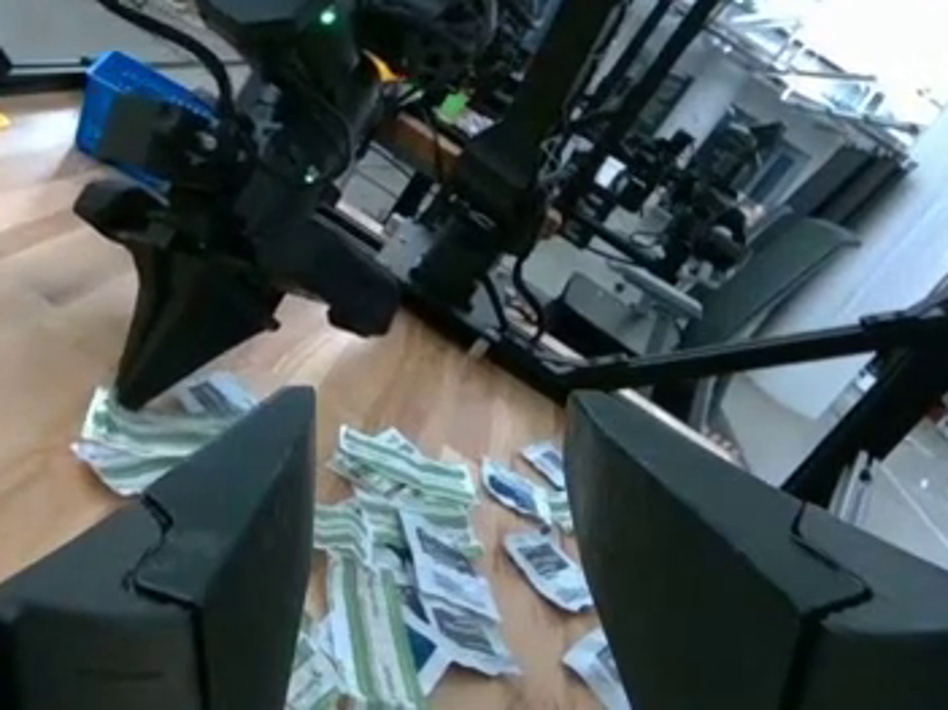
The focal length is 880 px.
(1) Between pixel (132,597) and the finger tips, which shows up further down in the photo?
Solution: Pixel (132,597) is further down in the photo.
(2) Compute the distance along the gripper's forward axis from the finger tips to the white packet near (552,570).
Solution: Around 0.315 meters forward.
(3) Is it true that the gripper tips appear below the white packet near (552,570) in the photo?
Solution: No.
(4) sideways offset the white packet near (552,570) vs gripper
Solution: 0.097 meters to the right.
